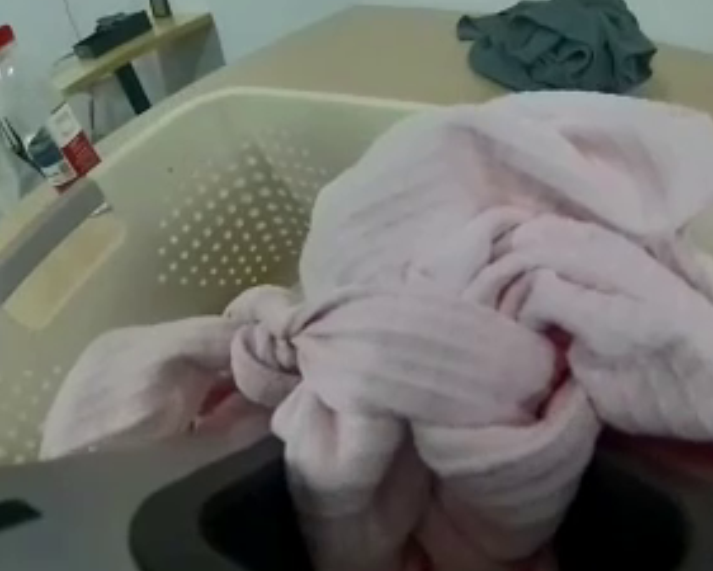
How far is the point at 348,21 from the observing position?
78.5cm

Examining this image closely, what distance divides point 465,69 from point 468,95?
0.296 feet

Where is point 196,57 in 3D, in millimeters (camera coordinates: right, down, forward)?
(-800, -1033, 1593)

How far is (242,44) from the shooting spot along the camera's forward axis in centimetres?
132.1

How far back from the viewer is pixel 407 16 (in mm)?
748

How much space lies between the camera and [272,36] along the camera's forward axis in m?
1.19

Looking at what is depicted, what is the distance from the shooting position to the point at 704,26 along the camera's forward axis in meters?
0.42

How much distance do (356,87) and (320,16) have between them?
0.67 meters

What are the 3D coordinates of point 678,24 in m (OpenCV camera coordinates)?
(0.594, -0.478, 0.448)

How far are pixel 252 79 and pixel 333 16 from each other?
1.255ft

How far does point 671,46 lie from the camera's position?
18.68 inches

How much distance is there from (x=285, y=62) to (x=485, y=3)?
468 millimetres

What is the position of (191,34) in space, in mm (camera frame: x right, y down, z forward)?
(-796, -1084, 1481)

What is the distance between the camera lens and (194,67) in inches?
65.98

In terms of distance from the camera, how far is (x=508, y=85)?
44.6 centimetres

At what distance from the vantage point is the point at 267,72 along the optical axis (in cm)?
66.3
